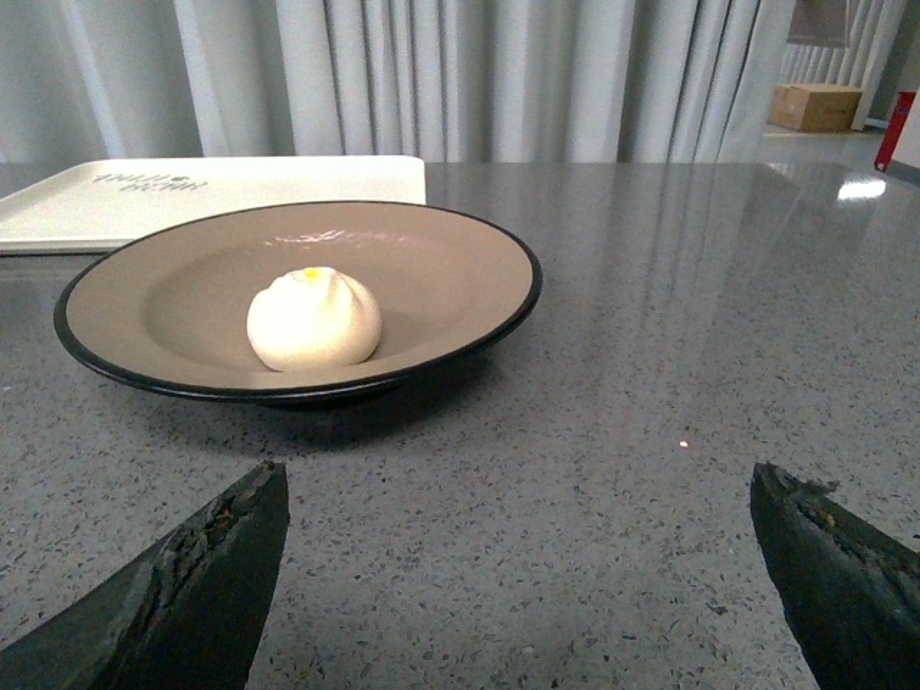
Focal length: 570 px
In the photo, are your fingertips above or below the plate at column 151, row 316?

Below.

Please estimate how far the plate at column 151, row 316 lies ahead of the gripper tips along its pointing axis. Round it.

17 centimetres.

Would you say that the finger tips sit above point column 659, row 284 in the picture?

No.

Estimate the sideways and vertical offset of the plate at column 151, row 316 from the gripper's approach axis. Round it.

16 centimetres to the left, 6 centimetres down.

